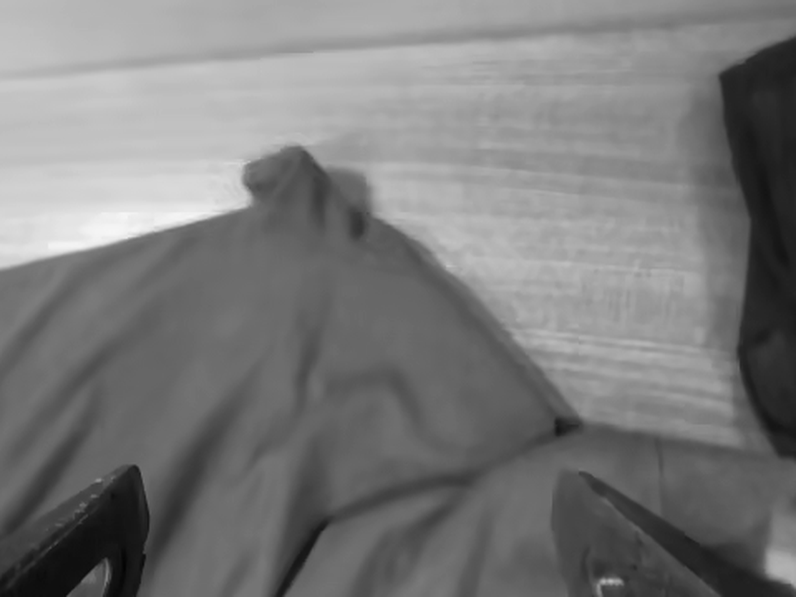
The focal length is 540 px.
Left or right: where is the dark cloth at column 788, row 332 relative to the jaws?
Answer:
Right.
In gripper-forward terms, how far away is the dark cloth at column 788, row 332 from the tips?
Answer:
15.5 cm.
